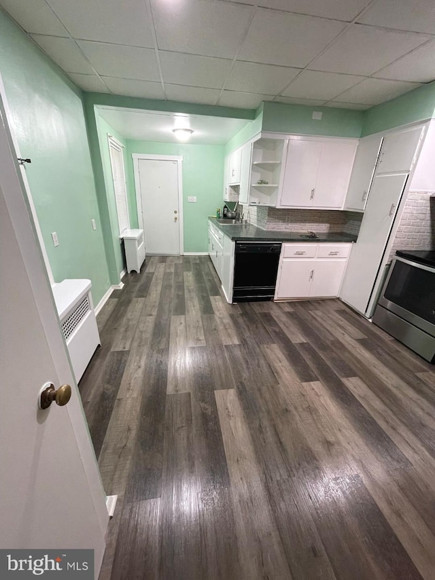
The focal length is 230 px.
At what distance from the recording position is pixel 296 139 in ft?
9.75

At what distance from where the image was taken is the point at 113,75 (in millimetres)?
2283

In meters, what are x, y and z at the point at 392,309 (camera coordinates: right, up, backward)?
(2.01, -0.23, -2.62)

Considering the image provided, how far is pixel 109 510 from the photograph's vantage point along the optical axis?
3.71 feet

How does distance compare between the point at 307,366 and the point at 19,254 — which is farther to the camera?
the point at 307,366

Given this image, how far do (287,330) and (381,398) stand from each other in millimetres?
1087

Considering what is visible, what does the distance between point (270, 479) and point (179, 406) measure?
0.75 m

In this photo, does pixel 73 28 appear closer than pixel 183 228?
Yes

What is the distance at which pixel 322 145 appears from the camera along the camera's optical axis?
3.04 m

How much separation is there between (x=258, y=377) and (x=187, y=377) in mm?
627

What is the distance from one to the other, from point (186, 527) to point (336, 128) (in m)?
4.18

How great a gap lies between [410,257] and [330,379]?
159 centimetres

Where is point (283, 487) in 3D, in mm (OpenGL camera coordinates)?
(364, -1095, -1268)

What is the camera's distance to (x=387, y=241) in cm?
265

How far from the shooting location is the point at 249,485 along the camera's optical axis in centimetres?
127

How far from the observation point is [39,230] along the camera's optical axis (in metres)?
1.74

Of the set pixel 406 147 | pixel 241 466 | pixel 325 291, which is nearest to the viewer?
pixel 241 466

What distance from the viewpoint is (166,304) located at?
126 inches

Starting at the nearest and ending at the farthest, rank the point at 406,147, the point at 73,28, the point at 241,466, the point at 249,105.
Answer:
the point at 241,466, the point at 73,28, the point at 406,147, the point at 249,105

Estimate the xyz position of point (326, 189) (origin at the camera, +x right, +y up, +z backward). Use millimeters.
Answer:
(1544, 1424, -3229)

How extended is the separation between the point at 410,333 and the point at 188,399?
7.80 feet

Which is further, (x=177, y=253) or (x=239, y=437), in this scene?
(x=177, y=253)

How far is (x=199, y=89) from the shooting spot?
8.24 feet
